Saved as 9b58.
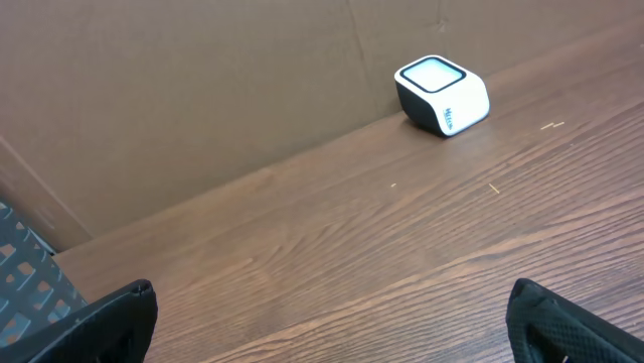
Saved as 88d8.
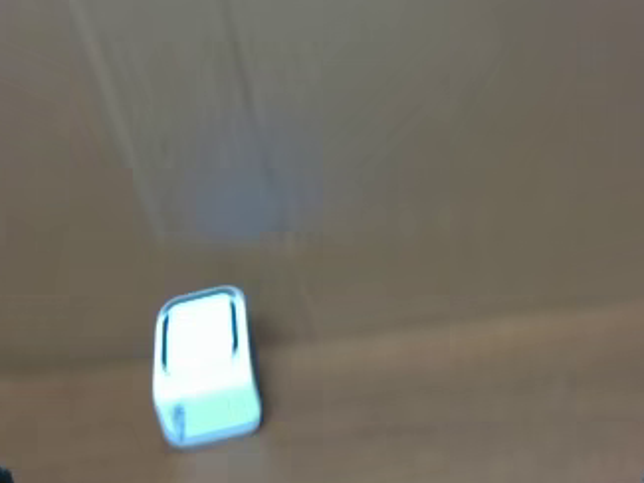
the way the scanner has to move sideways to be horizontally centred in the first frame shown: left.
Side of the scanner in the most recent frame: left.
